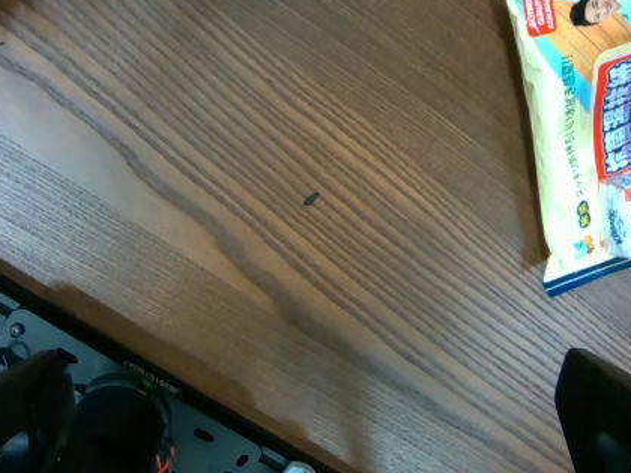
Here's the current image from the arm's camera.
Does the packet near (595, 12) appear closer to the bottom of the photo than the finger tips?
No.
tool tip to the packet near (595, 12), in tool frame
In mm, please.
I'd say 167 mm right, 48 mm up and 237 mm forward.
